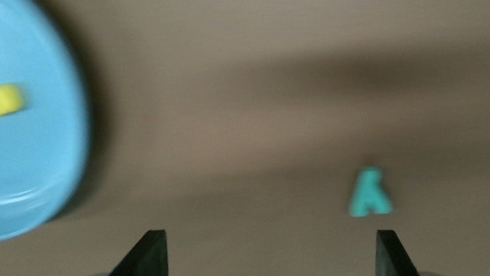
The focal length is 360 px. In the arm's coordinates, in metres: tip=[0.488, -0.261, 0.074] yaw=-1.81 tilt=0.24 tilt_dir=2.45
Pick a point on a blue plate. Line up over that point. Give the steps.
Blue plate: at (36, 152)
Spot straight below the gripper: (292, 157)
Offset right in the image ≈ -0.178 m
Offset up in the image ≈ 0.004 m
Image right, in the arm's axes = (cos(yaw), sin(yaw)) = (cos(-1.81), sin(-1.81)) = (-0.237, -0.972)
Image up, in the arm's axes = (-sin(yaw), cos(yaw)) = (0.972, -0.237)
Move = offset right × image right + offset up × image up = -0.178 × (-0.237, -0.972) + 0.004 × (0.972, -0.237) = (0.046, 0.172) m
Goal = tip + move = (0.488, -0.261) + (0.046, 0.172) = (0.534, -0.089) m
Length of the move = √(0.046² + 0.172²) = 0.178 m
Lined up before moving (within 0.02 m)? 0.178 ≥ 0.02, so no
